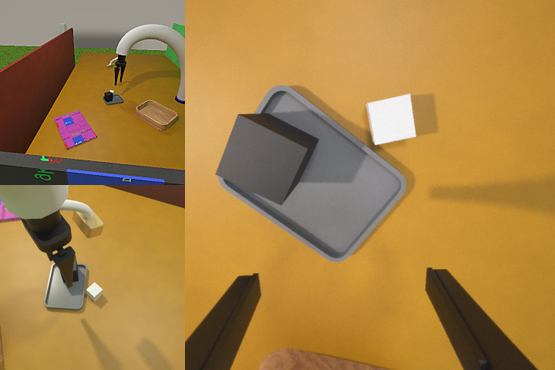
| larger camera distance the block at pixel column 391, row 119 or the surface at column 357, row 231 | The surface at column 357, row 231 |
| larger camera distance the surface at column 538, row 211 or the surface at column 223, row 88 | The surface at column 538, row 211 |
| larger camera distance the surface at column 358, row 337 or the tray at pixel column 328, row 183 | The surface at column 358, row 337 |
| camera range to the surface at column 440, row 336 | 26.5 cm |
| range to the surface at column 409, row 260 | 24.1 cm |
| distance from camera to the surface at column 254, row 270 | 23.5 cm |
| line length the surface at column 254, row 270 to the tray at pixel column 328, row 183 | 10.9 cm |
